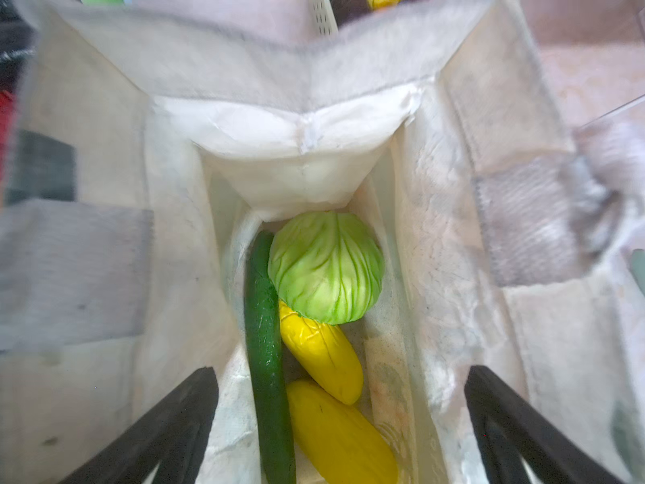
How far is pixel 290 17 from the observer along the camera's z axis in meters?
0.334

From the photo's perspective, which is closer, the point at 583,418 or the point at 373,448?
the point at 583,418

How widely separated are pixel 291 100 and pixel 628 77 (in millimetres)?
592

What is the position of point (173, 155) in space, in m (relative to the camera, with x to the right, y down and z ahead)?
(-0.059, -0.032, 0.110)

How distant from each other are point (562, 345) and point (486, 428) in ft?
0.114

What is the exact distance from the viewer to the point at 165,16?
7.4 cm

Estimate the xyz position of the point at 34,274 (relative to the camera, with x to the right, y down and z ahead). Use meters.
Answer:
(-0.072, 0.007, 0.073)

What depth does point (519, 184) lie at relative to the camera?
0.081m

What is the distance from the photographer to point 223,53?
83mm

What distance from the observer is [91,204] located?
0.083m

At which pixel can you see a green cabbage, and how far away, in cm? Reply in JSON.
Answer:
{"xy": [325, 268], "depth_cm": 20.3}

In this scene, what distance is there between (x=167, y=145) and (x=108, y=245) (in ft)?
0.136

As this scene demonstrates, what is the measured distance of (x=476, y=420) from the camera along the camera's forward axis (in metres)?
0.091

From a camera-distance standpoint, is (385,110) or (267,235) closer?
(385,110)

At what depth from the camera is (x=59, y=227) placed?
7.7cm

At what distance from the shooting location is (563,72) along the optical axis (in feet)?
1.201

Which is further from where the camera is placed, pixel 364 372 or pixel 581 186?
pixel 364 372

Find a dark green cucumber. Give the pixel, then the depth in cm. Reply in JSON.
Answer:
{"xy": [263, 336], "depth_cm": 24.5}

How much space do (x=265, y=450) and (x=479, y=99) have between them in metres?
0.272
